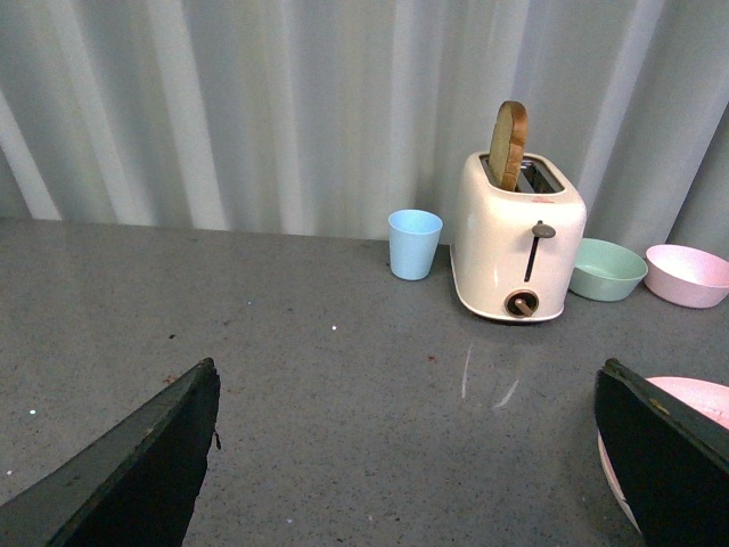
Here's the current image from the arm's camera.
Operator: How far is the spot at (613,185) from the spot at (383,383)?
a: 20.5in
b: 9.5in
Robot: a
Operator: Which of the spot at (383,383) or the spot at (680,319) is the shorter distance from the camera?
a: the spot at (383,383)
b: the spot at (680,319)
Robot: a
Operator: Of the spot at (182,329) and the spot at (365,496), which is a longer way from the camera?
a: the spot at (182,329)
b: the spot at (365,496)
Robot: a
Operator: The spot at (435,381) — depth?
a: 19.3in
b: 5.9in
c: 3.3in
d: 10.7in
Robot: a
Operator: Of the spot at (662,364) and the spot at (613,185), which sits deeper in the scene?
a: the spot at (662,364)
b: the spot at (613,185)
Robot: b
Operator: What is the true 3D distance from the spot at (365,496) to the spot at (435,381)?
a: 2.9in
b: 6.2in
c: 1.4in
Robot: b
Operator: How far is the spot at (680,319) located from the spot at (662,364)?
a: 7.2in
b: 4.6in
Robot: b
